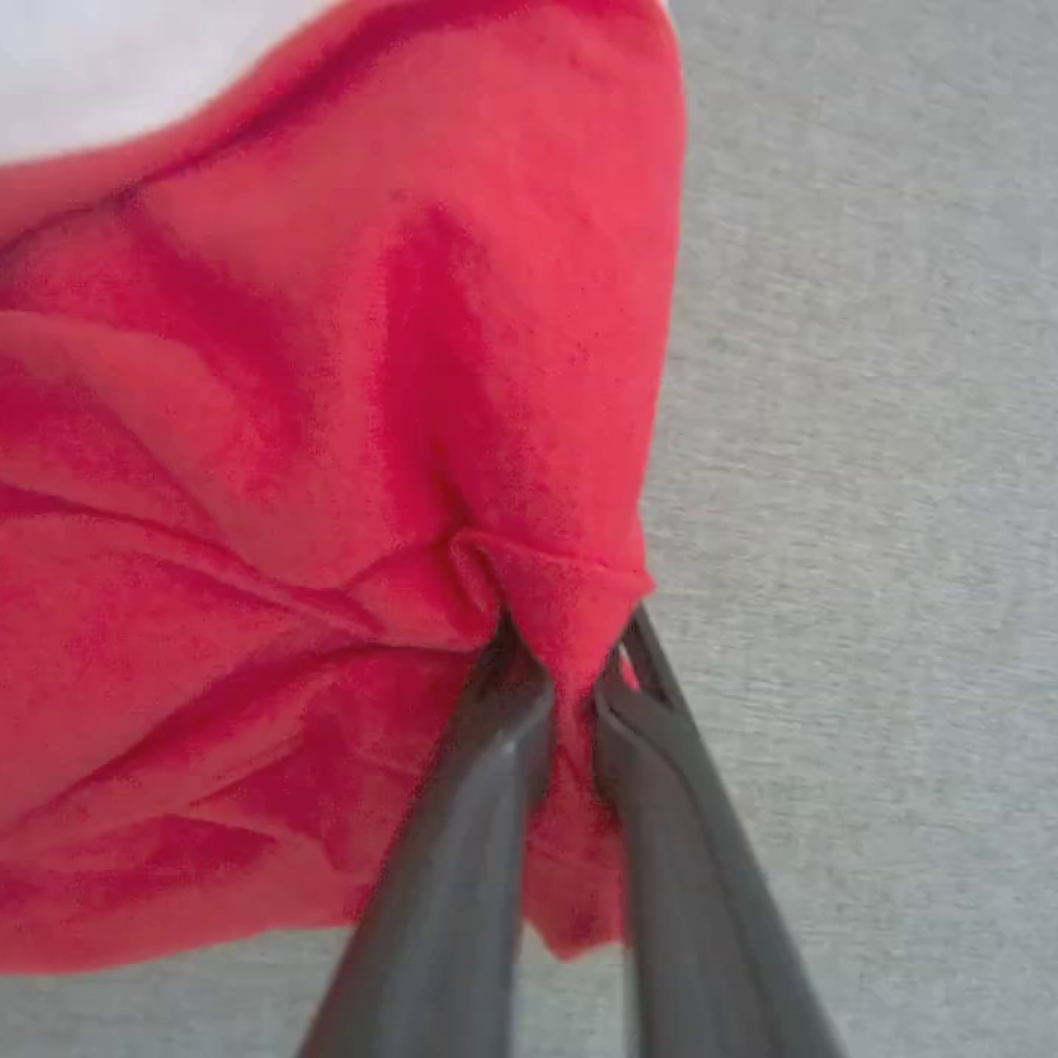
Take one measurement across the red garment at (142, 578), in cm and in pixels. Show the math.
Physical size ≈ 13.2 cm
Opposite edges: (142, 137), (142, 957)
Size in pixels = 957 - 137 = 820 px
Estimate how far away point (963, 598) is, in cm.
15.8
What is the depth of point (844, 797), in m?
0.150
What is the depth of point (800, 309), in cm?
15.3
